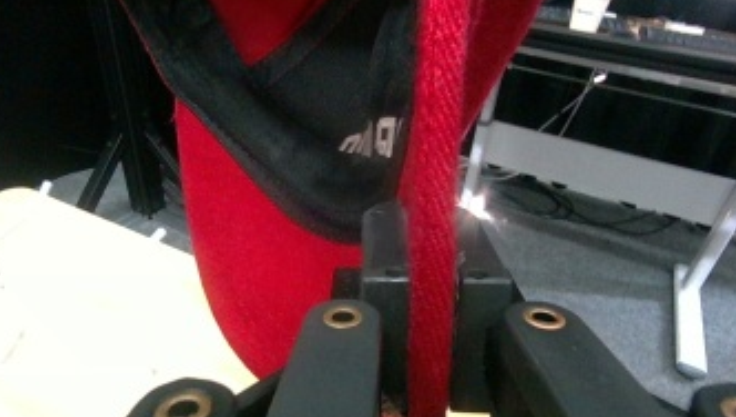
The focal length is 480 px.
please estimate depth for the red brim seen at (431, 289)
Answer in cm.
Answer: approximately 7.6 cm
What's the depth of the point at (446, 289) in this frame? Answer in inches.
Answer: approximately 3.0 in
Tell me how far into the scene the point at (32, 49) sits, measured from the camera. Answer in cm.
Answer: approximately 113.4 cm
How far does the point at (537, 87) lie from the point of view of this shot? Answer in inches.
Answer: approximately 63.1 in
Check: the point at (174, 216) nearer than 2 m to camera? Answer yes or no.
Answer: yes
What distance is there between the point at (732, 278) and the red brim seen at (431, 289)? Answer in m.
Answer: approximately 1.975 m
